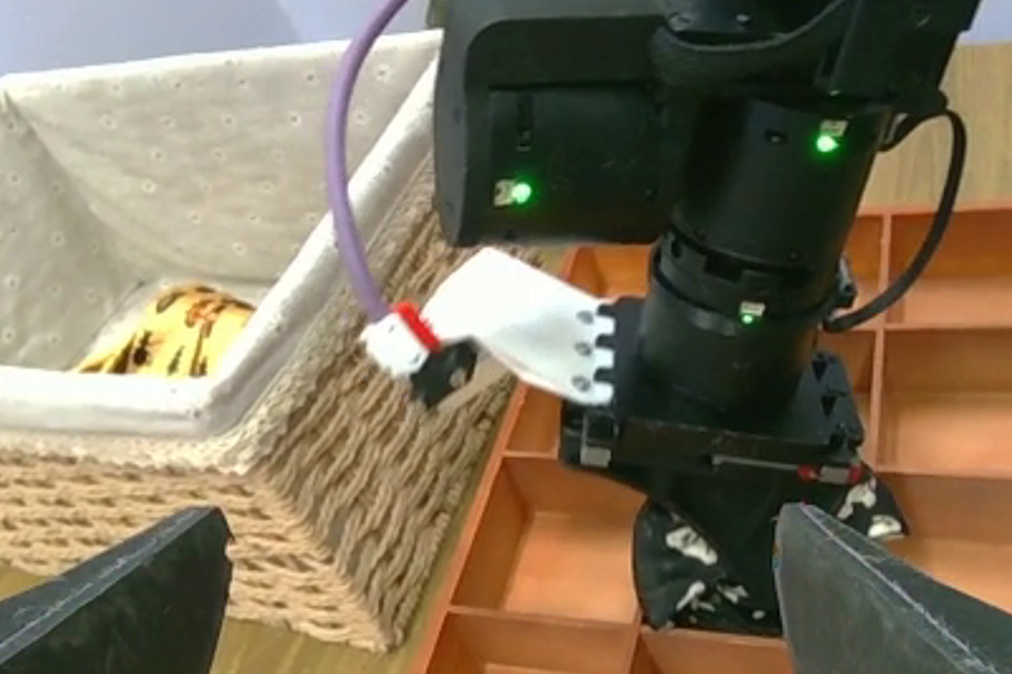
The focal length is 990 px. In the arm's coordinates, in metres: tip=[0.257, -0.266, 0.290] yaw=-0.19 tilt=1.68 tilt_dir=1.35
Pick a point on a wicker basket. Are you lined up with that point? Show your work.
Wicker basket: at (336, 480)
Where the gripper would land, going straight down: below the image
Offset right in the image ≈ -0.134 m
Offset up in the image ≈ 0.188 m
Image right, in the arm's axes = (cos(yaw), sin(yaw)) = (cos(-0.19), sin(-0.19)) = (0.982, -0.189)
Image up, in the arm's axes = (-sin(yaw), cos(yaw)) = (0.189, 0.982)
Move = offset right * image right + offset up * image up = -0.134 * (0.982, -0.189) + 0.188 * (0.189, 0.982) = (-0.096, 0.210) m
Goal = tip + move = (0.257, -0.266) + (-0.096, 0.210) = (0.161, -0.056) m
Length of the move = sqrt((-0.096)^2 + 0.210^2) = 0.231 m
Lined up (within 0.02 m)? 0.231 >= 0.02, so no
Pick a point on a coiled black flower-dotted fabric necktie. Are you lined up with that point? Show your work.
Coiled black flower-dotted fabric necktie: at (685, 589)
Where the gripper would land, going straight down: below the image
Offset right in the image ≈ 0.003 m
Offset up in the image ≈ 0.128 m
Image right, in the arm's axes = (cos(yaw), sin(yaw)) = (cos(-0.19), sin(-0.19)) = (0.982, -0.189)
Image up, in the arm's axes = (-sin(yaw), cos(yaw)) = (0.189, 0.982)
Move = offset right * image right + offset up * image up = 0.003 * (0.982, -0.189) + 0.128 * (0.189, 0.982) = (0.027, 0.125) m
Goal = tip + move = (0.257, -0.266) + (0.027, 0.125) = (0.284, -0.141) m
Length of the move = sqrt(0.027^2 + 0.125^2) = 0.128 m
Lined up (within 0.02 m)? 0.128 >= 0.02, so no
